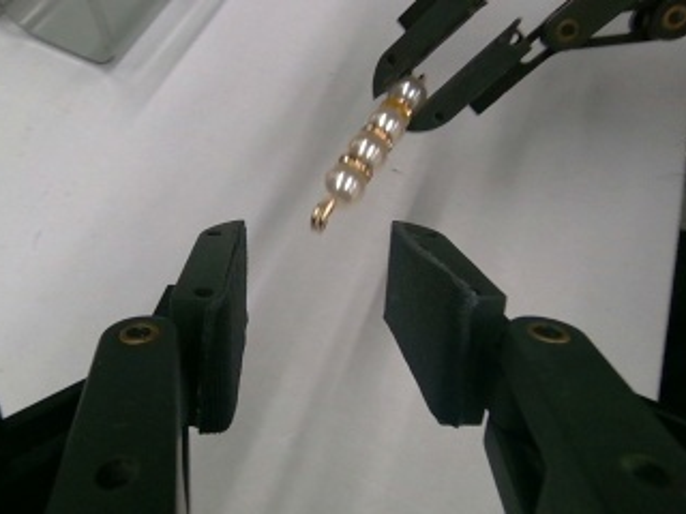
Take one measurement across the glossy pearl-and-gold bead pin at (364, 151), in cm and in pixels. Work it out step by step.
Real size ≈ 1.1 cm
Endpoints: (352, 143), (381, 164)
Apparent size = sqrt((381 - 352)^2 + (164 - 143)^2) = 36 px
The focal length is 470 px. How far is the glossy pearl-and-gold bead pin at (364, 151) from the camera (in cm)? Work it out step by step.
Depth = focal length * real size / apparent size = 470 * 1.1 / 36 = 14.4 cm
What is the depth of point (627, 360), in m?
0.176
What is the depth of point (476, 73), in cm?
13.6
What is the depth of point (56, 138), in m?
0.198
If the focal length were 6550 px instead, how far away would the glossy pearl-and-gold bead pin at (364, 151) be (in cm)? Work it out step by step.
Depth = focal length * real size / apparent size = 6550 * 1.1 / 36 = 200.1 cm
